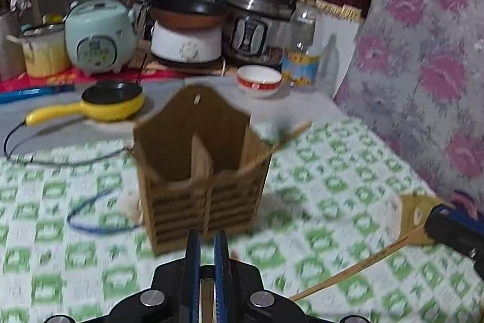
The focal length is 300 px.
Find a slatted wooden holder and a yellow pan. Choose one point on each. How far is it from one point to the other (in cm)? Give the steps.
Slatted wooden holder: pixel (199, 155), depth: about 33.9 cm
Yellow pan: pixel (108, 99), depth: about 65.0 cm
Difference in the image plane: about 25.3 cm
Depth difference = 65.0 - 33.9 = 31.1 cm
Straight-line distance = sqrt(difference in the image plane^2 + depth difference^2) = sqrt(25.3^2 + 31.1^2) = 40.1 cm
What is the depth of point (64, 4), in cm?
173.0
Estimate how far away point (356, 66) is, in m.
0.74
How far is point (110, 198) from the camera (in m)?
0.44
